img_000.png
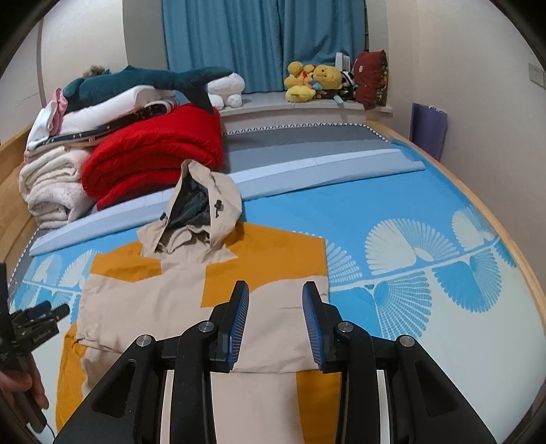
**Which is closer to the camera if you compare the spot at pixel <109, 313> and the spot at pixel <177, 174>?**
spot at pixel <109, 313>

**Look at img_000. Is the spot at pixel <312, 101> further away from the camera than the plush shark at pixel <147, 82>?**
yes

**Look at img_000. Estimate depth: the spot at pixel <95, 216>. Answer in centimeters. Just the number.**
56

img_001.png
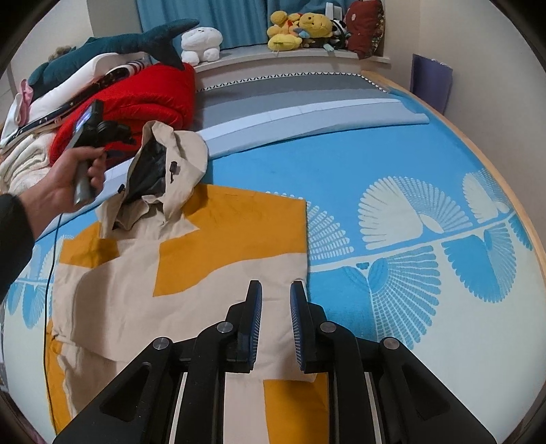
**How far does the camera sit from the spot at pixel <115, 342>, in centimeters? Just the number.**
22

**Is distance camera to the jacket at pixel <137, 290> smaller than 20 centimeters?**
no

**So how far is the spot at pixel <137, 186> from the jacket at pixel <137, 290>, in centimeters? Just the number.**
22

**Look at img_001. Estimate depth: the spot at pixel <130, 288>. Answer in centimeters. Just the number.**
28

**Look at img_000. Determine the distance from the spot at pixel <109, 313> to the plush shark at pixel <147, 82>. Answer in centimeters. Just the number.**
78

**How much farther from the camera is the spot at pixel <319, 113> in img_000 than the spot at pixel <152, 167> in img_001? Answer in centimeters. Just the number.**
59

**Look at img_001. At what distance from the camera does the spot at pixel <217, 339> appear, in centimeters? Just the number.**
7

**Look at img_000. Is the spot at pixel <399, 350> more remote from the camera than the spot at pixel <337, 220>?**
no

